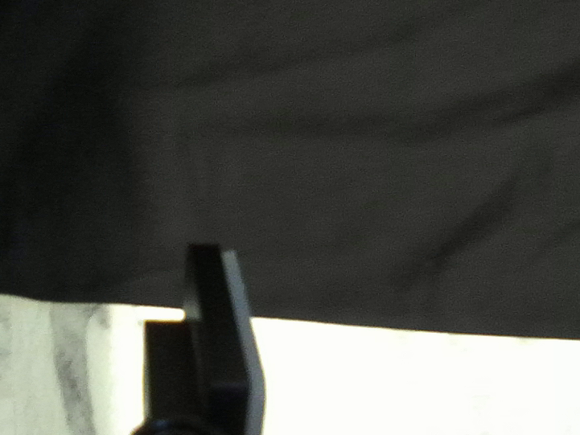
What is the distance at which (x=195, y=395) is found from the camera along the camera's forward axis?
11.4 cm

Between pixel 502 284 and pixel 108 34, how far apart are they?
0.614 feet

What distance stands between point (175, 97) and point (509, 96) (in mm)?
127

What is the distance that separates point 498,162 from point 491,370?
0.084m

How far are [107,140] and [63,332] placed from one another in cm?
9.2

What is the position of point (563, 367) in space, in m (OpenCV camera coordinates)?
(0.105, 0.060, 0.367)

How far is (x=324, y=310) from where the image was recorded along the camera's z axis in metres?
0.372

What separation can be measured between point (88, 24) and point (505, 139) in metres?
0.171

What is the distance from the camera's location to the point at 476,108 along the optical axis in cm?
35.2

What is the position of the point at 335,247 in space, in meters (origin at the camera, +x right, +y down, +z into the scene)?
(0.018, 0.013, 0.367)

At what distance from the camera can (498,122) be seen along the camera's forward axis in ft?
1.149

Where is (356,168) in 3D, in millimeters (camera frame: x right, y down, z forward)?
(25, -19, 361)

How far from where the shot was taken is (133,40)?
0.362 m

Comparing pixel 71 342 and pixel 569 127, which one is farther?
pixel 71 342

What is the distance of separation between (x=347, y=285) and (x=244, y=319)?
24.8 centimetres

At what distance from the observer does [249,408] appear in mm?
109

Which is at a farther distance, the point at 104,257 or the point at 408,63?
the point at 104,257

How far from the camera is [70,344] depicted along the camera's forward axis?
0.389 m

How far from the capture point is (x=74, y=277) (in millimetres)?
380

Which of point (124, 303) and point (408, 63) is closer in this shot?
point (408, 63)

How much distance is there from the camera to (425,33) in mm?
351
